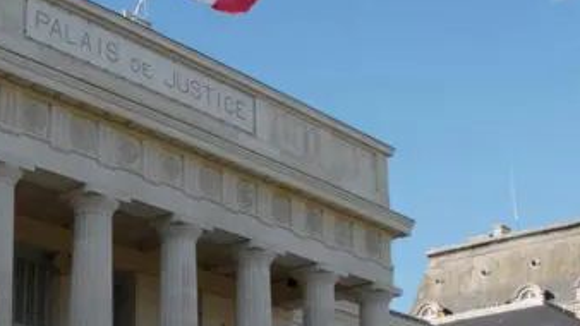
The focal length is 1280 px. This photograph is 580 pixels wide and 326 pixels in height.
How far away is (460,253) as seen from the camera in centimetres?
6970

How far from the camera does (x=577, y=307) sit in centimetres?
6346

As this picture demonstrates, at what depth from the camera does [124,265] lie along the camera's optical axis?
29.5 meters

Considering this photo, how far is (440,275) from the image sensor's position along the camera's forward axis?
228 ft

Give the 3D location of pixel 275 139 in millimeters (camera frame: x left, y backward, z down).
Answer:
(337, -29584, -533)

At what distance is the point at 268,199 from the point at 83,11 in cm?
626

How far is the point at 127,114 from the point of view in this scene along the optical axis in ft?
82.1

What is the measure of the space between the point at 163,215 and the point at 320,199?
5062mm

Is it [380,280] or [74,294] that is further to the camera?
[380,280]

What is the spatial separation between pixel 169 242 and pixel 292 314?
9399 millimetres

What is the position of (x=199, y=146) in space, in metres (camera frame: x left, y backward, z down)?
(1.87, -26.53, -0.34)

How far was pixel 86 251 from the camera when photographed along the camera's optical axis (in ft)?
79.5

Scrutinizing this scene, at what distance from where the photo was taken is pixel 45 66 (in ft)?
77.8

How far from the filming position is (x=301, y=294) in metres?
32.0

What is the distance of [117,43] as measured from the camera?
2609 cm

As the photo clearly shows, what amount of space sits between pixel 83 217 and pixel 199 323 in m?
7.46

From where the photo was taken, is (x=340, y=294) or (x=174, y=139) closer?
(x=174, y=139)

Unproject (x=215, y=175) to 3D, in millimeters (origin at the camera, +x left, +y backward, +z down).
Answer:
(1604, -27527, 277)

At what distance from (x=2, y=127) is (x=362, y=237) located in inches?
449

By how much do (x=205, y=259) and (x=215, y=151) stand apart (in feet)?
15.3

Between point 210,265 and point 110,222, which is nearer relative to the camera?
point 110,222
